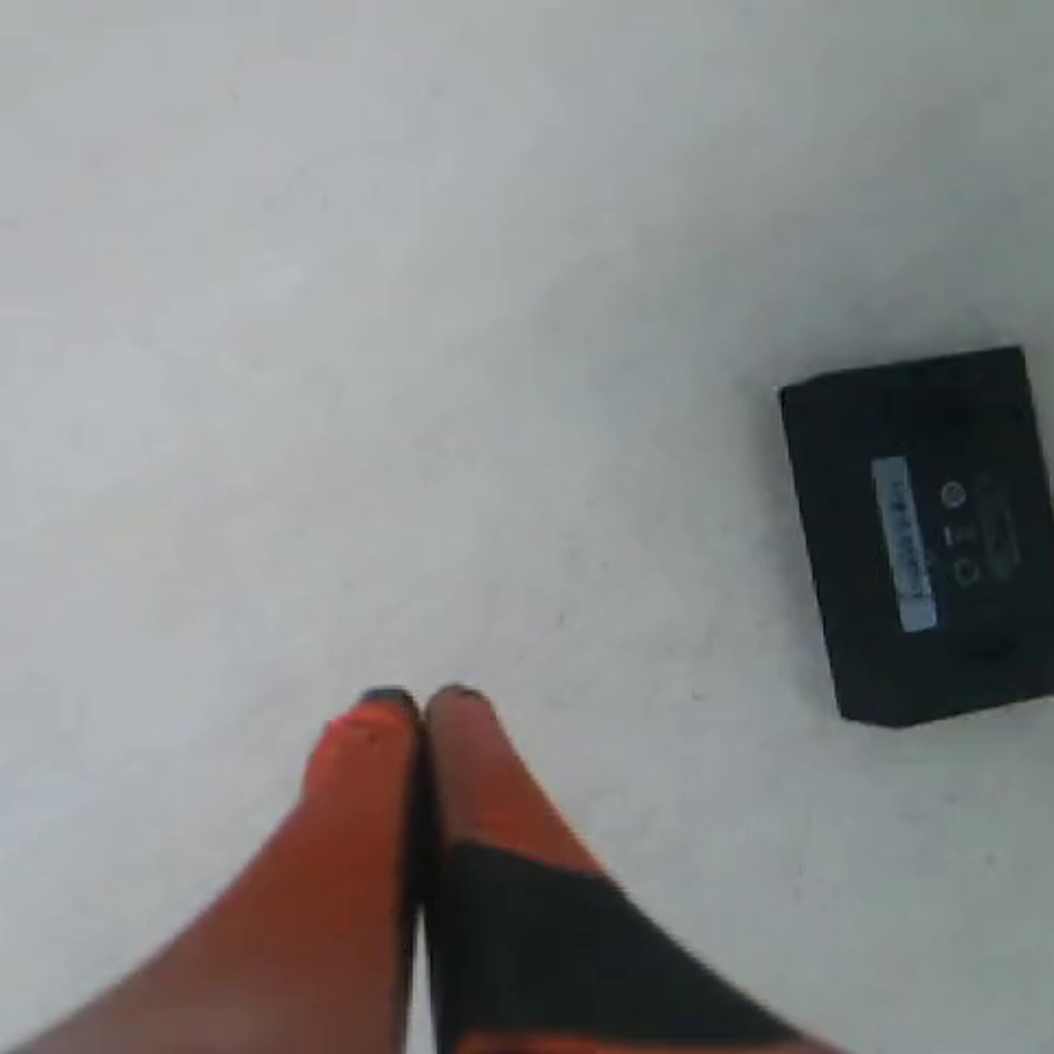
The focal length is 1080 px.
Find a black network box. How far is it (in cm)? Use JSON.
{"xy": [936, 539], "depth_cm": 24.8}
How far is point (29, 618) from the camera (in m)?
0.233
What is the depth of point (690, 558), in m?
0.265
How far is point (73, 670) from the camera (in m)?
0.234
